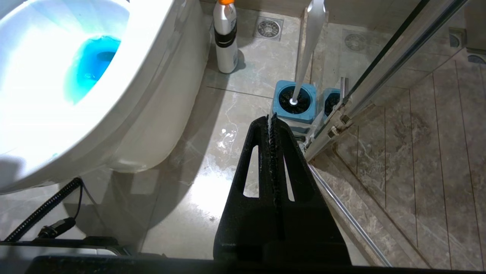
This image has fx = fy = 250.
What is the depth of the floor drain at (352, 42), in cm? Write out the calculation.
True size ≈ 7.7 cm
Opposite edges: (344, 42), (365, 42)
Apparent size = 365 - 344 = 21 px
Depth = focal length · true size / apparent size = 250 · 7.7 / 21 = 91.7 cm
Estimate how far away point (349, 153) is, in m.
0.707
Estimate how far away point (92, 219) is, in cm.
64.5
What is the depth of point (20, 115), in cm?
44.0
